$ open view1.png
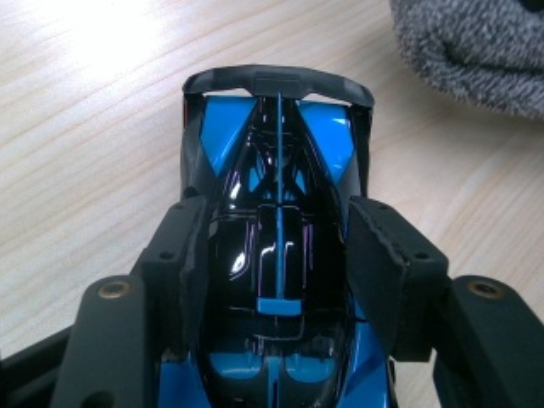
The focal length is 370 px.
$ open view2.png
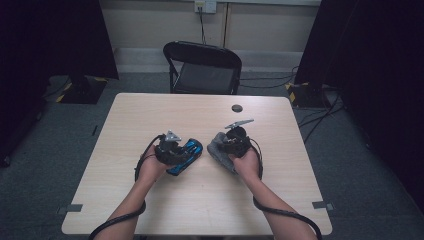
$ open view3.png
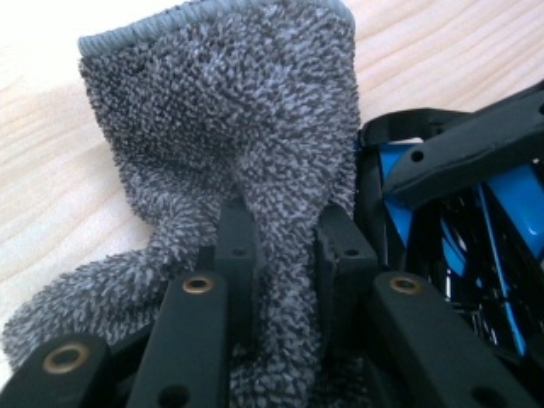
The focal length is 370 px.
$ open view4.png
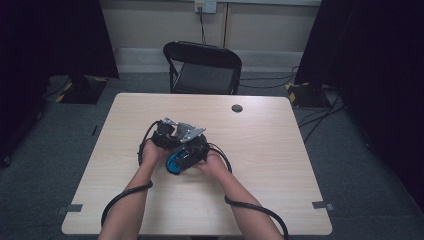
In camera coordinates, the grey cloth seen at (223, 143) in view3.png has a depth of 8 centimeters.
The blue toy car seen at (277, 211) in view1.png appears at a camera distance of 9 centimeters.
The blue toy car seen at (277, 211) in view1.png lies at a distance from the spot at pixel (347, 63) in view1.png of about 13 centimeters.
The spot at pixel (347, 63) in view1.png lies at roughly 19 centimeters from the camera.
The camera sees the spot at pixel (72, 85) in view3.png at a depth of 14 centimeters.
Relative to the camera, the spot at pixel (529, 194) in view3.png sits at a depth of 12 centimeters.
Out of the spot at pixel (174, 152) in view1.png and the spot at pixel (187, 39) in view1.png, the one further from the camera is the spot at pixel (187, 39) in view1.png.
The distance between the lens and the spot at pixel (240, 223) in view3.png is 8 centimeters.
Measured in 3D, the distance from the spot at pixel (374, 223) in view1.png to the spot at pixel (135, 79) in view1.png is 14 centimeters.
